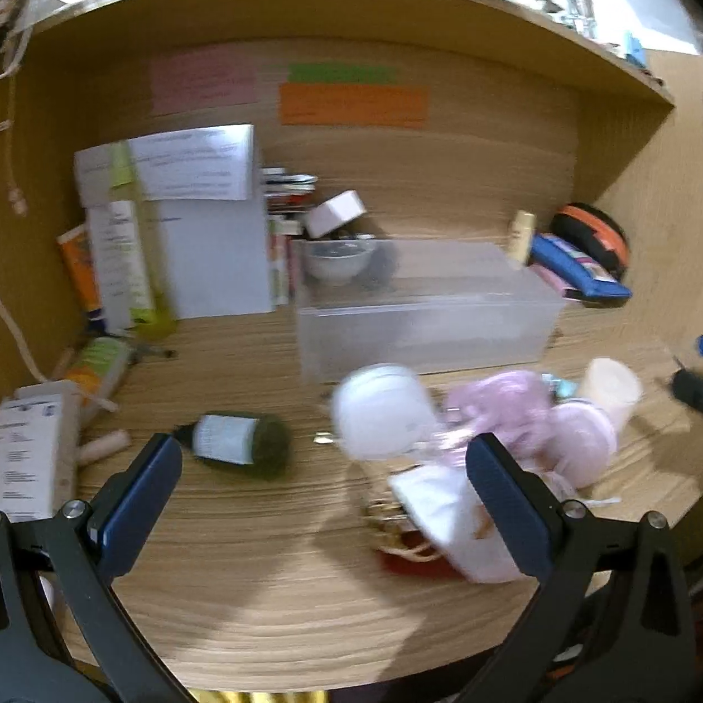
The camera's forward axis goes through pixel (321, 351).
Can you work out the 3D position of the dark green bottle relative to the camera? Please use x forward, y right, z down and give the numbers in cm.
(18.5, -5.0, 5.7)
Find the white pouch in the camera frame (x forward, y right, z down) and report its coordinates in cm.
(15.1, 6.0, 9.1)
